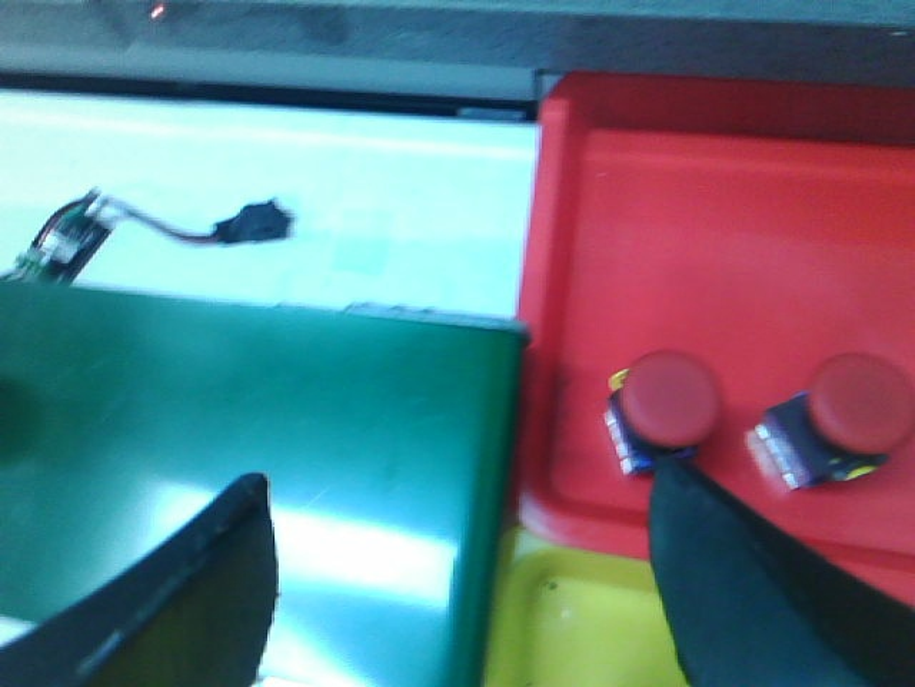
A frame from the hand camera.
**Question:** how far away is the glossy yellow tray at 579,621 from the camera in this shot
A) 15.3 cm
B) 31.3 cm
**Answer:** B

**Question:** Compute the distance from the fingertips to the red button at 668,394.
A) 17.0 cm
B) 33.2 cm
C) 8.7 cm
**Answer:** A

**Question:** How far does the hand need to go straight ahead to be even with the red tray at 725,222?
A) 27.1 cm
B) 7.1 cm
C) 13.8 cm
D) 53.0 cm
**Answer:** A

**Question:** From the wrist camera, does the glossy yellow tray at 579,621 show up left or right of the gripper?
A) left
B) right
**Answer:** B

**Question:** Tell me whether the glossy yellow tray at 579,621 is above or below the gripper axis in the wrist view, and how far.
A) down 16.0 cm
B) up 16.0 cm
**Answer:** A

**Question:** Sideways adjustment for the red tray at 725,222?
A) left 13.8 cm
B) right 13.8 cm
**Answer:** B

